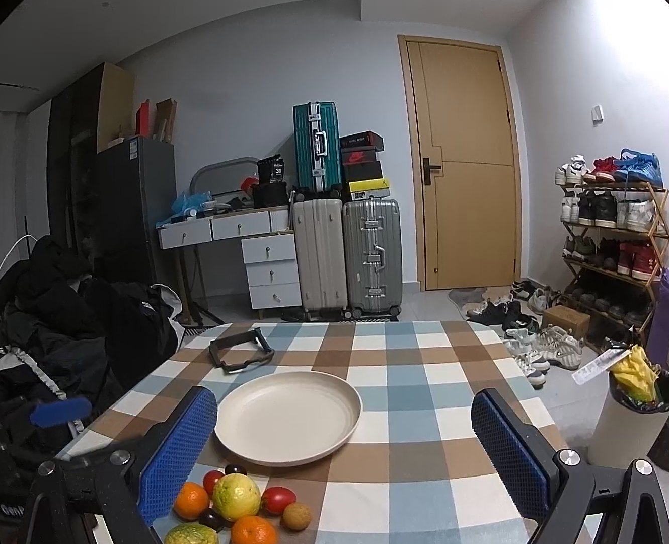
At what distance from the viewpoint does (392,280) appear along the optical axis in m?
1.928

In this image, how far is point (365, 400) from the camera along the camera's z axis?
418mm

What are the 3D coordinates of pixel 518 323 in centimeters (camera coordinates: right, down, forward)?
(100.0, 25.5, 145.0)

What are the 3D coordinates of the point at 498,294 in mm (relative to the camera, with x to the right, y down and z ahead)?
(1299, 156, 2208)

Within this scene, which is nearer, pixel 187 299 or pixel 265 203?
pixel 265 203

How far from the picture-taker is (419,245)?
7.888 ft

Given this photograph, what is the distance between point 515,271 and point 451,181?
966 mm

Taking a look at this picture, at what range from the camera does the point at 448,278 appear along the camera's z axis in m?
2.453

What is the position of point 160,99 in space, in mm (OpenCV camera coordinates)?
(-1612, -1654, 2229)

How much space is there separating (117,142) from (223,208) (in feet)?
3.643

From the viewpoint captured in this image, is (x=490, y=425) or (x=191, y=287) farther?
(x=191, y=287)

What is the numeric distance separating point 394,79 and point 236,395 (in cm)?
253.1

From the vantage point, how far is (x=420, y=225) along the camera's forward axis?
93.44 inches

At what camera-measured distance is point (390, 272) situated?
1.914 m

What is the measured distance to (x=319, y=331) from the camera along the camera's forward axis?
69.2cm

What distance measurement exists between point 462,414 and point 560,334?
1.212m

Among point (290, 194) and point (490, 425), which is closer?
point (490, 425)

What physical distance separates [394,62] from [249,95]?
1211 millimetres

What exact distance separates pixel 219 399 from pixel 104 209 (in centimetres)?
228.1

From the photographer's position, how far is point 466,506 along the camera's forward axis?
0.699ft

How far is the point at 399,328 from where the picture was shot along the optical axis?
0.669 meters

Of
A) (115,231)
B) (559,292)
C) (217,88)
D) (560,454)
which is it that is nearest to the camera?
(560,454)

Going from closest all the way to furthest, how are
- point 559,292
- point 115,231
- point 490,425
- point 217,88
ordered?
point 490,425, point 559,292, point 115,231, point 217,88
